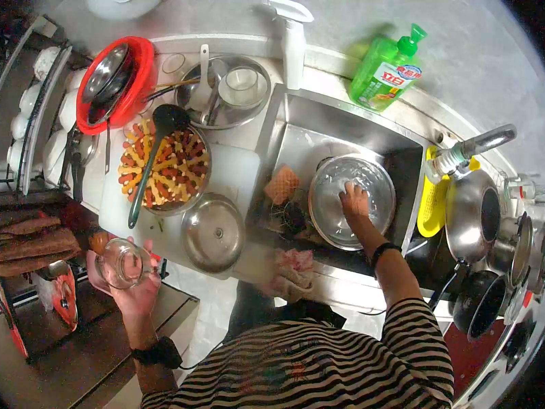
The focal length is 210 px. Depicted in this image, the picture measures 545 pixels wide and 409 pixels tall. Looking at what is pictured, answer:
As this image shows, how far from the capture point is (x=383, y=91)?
35.2 cm

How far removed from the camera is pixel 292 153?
0.659 m

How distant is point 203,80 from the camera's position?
41.8 cm

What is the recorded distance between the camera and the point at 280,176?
25.67 inches

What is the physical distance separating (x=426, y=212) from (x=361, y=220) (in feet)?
0.733

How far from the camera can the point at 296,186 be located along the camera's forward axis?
0.662 m

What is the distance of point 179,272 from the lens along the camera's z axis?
1.233 m

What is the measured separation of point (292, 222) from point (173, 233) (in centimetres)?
35.9

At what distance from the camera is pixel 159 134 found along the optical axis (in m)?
0.399

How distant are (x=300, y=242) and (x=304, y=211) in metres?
0.102

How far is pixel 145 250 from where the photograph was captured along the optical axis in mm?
323

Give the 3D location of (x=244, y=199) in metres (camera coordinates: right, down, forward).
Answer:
(-0.063, -0.010, 0.476)

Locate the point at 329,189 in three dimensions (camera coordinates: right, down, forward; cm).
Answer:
(17.4, -4.4, 62.1)

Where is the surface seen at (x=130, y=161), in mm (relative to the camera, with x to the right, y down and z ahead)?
(-329, -101, 397)

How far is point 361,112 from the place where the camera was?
0.462m

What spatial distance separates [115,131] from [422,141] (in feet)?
2.955

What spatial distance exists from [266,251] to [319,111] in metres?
0.488
